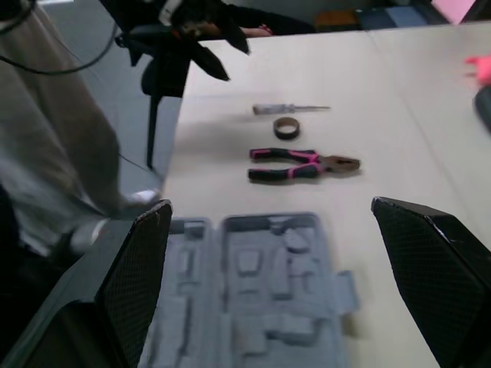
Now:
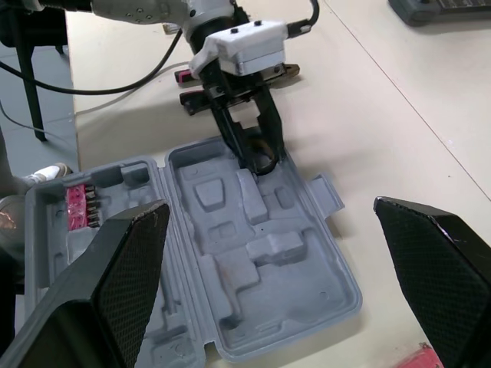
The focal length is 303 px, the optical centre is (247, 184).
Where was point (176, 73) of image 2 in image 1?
[251, 150]
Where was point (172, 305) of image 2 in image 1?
[188, 349]
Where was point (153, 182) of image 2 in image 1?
[205, 240]
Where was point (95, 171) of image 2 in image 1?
hidden
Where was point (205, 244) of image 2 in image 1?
[230, 304]
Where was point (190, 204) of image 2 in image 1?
[229, 266]
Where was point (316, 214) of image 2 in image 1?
[333, 307]
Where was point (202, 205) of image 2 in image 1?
[238, 270]
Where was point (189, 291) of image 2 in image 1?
[204, 341]
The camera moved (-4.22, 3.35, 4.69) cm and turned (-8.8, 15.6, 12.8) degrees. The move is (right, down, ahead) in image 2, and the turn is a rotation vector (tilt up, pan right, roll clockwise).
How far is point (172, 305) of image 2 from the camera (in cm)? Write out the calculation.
Match in image 1: (188, 349)
Lens distortion: small
With the camera's turn undone = (188, 349) rotated by (8.8, -15.6, -12.8) degrees = (139, 321)
Disparity in x = 139 - 172 = -33 px
Pixels from centre = 139 - 247 = -108 px
Depth = (focal length × move right - pixels from centre × move ahead) / disparity = (303 × (-4.22) - (-108) × 4.69) / (-33) = (-1278.66 - (-506.52)) / (-33) = -772.14 / (-33) = 23.4 cm
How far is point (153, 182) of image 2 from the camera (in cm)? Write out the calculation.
Match in image 1: (205, 240)
Lens distortion: small
With the camera's turn undone = (205, 240) rotated by (8.8, -15.6, -12.8) degrees = (127, 213)
Disparity in y = 213 - 182 = 31 px
Pixels from centre = 213 - 184 = 29 px
Depth = (focal length × move down - pixels from centre × move ahead) / disparity = (303 × 3.35 - 29 × 4.69) / 31 = (1015.05 - 136.01) / 31 = 879.04 / 31 = 28.4 cm
